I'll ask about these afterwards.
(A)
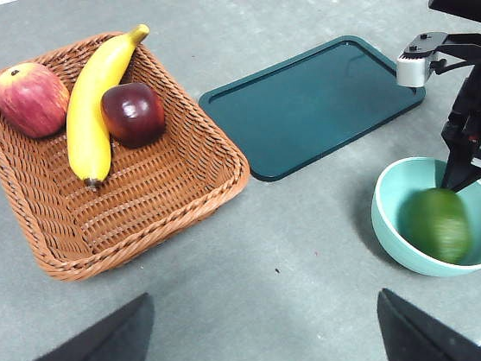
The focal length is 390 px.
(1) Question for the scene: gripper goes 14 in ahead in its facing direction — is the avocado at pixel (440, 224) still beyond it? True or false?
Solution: false
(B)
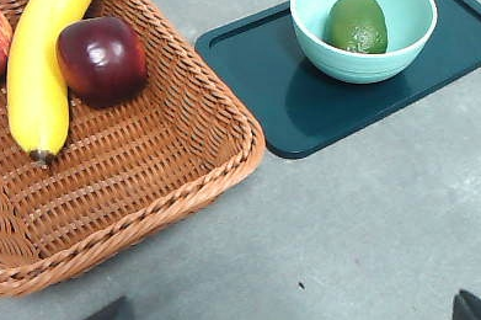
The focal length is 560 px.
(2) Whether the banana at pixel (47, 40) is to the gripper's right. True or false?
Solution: false
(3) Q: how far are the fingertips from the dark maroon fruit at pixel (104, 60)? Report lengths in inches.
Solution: 13.2
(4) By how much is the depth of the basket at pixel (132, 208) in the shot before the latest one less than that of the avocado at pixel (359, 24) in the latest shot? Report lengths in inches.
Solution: 2.4
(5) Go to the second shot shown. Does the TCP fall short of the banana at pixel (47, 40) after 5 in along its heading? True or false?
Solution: true
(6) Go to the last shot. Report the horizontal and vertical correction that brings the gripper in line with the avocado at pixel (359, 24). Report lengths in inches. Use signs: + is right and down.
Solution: (2.0, -1.0)
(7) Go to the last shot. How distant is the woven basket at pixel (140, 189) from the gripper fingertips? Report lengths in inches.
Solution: 12.1
